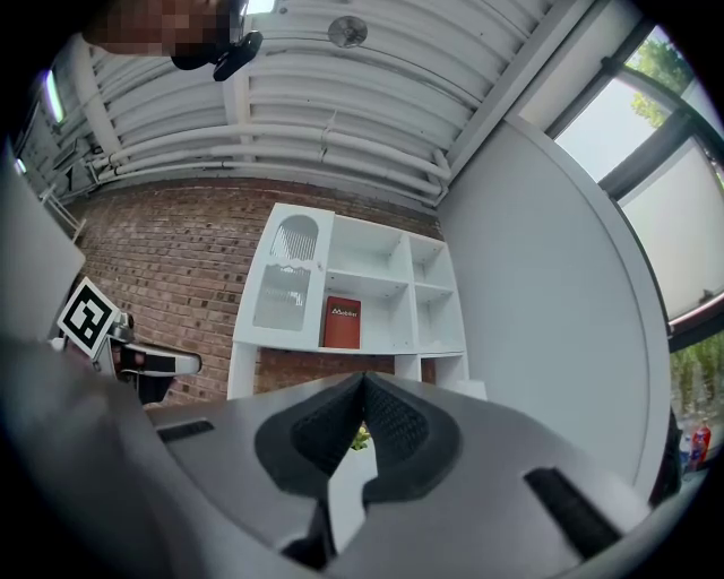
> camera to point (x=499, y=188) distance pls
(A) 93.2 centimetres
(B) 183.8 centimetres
A
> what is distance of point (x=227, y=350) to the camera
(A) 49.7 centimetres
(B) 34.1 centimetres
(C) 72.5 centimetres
C
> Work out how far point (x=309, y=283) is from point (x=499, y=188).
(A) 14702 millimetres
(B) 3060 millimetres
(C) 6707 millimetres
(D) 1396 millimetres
D
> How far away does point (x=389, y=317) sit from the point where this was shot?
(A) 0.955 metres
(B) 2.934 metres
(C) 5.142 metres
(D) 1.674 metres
A
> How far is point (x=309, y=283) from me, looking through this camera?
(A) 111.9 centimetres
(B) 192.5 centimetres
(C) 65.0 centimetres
C
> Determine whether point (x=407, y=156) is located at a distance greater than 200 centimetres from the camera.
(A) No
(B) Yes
A
